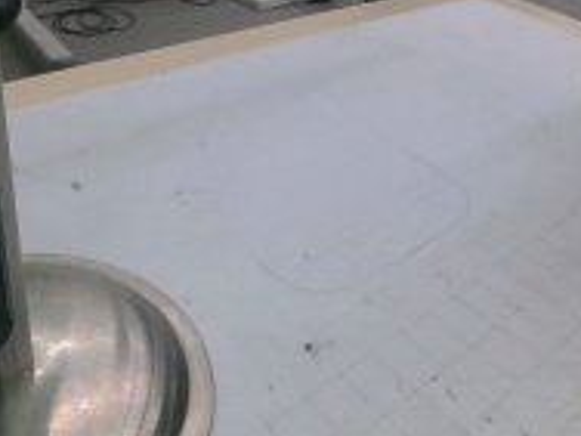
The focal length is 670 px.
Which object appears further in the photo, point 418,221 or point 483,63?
point 483,63

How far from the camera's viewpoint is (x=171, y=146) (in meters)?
0.398

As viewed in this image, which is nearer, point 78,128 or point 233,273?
point 233,273

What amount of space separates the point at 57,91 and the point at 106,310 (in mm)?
211

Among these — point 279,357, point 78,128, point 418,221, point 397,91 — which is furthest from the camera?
point 397,91

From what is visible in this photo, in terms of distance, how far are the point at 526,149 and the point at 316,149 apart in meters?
0.145

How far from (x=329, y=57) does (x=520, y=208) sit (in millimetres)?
210

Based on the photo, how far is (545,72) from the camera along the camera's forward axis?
0.566 meters

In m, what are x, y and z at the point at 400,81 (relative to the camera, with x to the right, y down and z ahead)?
(0.083, -0.105, 0.513)

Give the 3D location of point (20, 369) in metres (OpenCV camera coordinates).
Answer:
(-0.098, 0.055, 0.243)

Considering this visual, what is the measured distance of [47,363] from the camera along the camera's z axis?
25.5cm

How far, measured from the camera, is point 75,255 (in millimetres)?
313

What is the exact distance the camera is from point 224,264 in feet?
1.057

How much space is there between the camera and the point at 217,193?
367mm

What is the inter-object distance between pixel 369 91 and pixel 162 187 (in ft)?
0.645

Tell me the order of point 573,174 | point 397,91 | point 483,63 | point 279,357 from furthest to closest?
point 483,63 > point 397,91 > point 573,174 > point 279,357

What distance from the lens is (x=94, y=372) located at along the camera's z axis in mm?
257

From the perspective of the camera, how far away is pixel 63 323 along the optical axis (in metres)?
0.272

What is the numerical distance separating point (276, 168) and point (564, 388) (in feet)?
0.619

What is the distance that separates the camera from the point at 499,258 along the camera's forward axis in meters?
0.355

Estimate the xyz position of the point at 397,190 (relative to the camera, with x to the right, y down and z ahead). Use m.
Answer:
(0.061, -0.017, 0.393)

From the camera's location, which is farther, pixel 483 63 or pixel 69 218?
pixel 483 63

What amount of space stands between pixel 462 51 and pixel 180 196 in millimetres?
331
